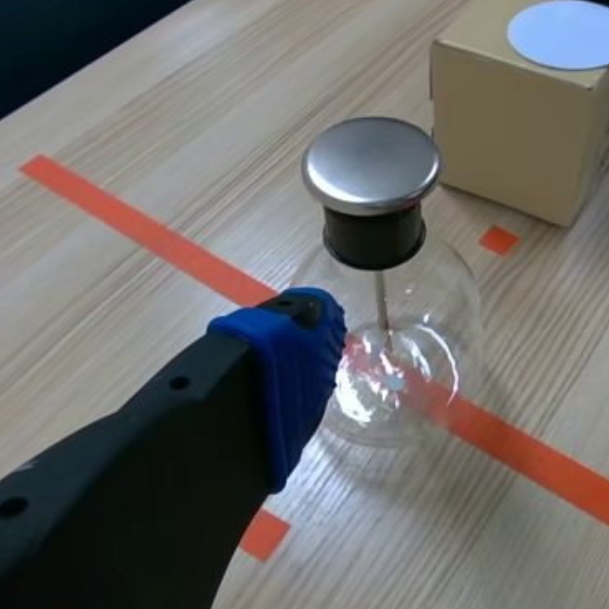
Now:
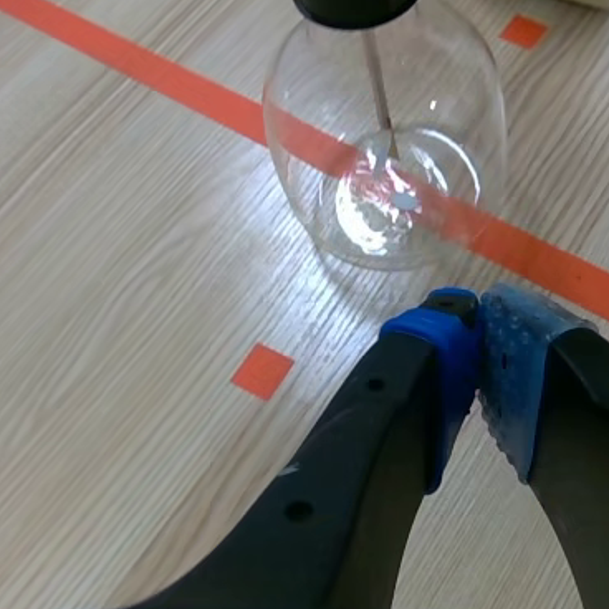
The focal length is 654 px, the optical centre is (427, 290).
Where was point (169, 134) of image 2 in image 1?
[190, 310]
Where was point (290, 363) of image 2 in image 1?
[287, 527]
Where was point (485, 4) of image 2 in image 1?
[468, 213]
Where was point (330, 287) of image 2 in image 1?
[325, 458]
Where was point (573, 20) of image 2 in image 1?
[539, 233]
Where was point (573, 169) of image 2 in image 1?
[537, 362]
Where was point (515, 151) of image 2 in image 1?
[489, 343]
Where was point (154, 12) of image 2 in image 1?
[184, 200]
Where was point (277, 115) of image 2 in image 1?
hidden
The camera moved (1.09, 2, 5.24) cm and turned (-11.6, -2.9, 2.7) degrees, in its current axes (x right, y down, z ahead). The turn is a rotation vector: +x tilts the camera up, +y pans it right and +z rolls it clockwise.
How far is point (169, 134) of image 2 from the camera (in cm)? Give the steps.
Match in image 1: (190, 310)
Lens distortion: small
Without the rotation = (190, 310) rotated by (11.6, 2.9, -2.7) degrees = (222, 188)
Parallax in y = 188 − 134 = 54 px
Pixels from centre = 188 − 290 = -102 px
Depth = (focal length × move down − pixels from centre × move ahead) / parallax = (654 × 2 − (-102) × 5.24) / 54 = (1308 − (-534.48)) / 54 = 1842.48 / 54 = 34.1 cm
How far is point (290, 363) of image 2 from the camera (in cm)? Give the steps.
Match in image 1: (287, 527)
Lens distortion: small
Without the rotation = (287, 527) rotated by (11.6, 2.9, -2.7) degrees = (335, 389)
Parallax in x = 335 − 290 = 45 px
Pixels from centre = 335 − 427 = -92 px
Depth = (focal length × move right − pixels from centre × move ahead) / parallax = (654 × 1.09 − (-92) × 5.24) / 45 = (712.86 − (-482.08)) / 45 = 1194.94 / 45 = 26.6 cm
